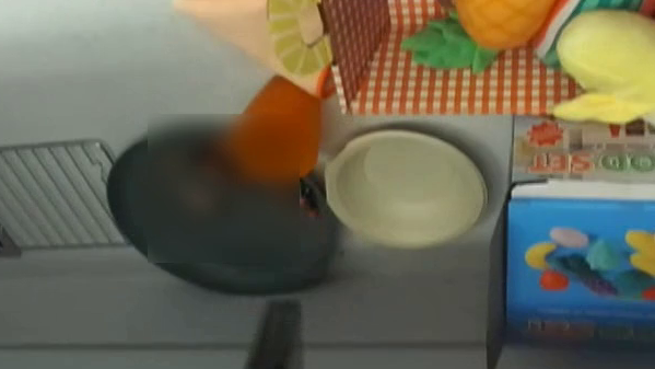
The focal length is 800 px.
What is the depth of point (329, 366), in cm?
88.6
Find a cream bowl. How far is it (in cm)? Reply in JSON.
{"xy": [408, 194], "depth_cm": 83.8}
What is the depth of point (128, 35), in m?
0.756
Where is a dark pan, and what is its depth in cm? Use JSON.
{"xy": [245, 241], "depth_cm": 92.8}
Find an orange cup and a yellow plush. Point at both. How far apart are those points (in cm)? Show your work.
Orange cup: pixel (278, 131), depth ≈ 72.1 cm
Yellow plush: pixel (644, 67), depth ≈ 51.1 cm
Difference in the image plane ≈ 25.4 cm
Depth difference = 72.1 - 51.1 = 21.0 cm
Straight-line distance = √(difference in the image plane² + depth difference²) = √(25.4² + 21.0²) = 33.0 cm
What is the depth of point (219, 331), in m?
0.963
